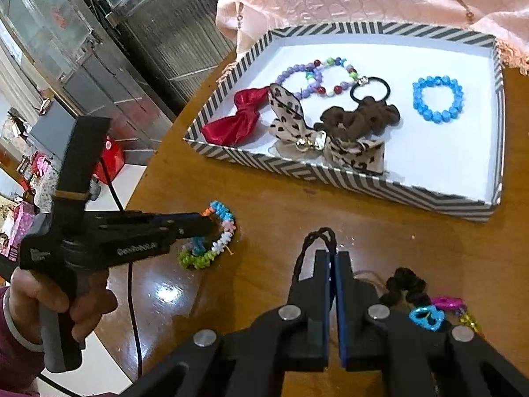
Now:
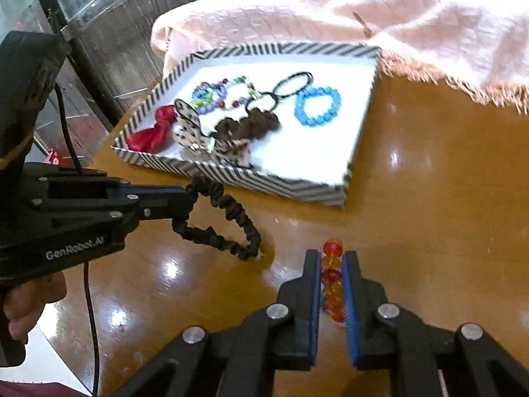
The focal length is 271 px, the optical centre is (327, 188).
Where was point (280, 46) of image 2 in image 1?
[380, 25]
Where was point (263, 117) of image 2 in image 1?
[383, 110]
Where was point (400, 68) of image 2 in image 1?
[511, 59]
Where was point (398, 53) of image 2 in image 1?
[506, 42]
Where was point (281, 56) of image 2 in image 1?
[382, 36]
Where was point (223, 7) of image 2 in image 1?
out of view
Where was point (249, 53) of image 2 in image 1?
[342, 31]
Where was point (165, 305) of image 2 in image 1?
hidden
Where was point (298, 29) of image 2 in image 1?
[393, 8]
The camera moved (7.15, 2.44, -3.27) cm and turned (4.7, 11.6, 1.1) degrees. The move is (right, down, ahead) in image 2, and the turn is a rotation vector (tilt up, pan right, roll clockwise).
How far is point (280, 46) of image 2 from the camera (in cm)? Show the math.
In image 1: (380, 25)
Lens distortion: too large to triangulate
Depth by eye ~ 35.8 cm
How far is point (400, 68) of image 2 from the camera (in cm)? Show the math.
In image 1: (511, 59)
Lens distortion: too large to triangulate
Depth by eye ~ 34.9 cm
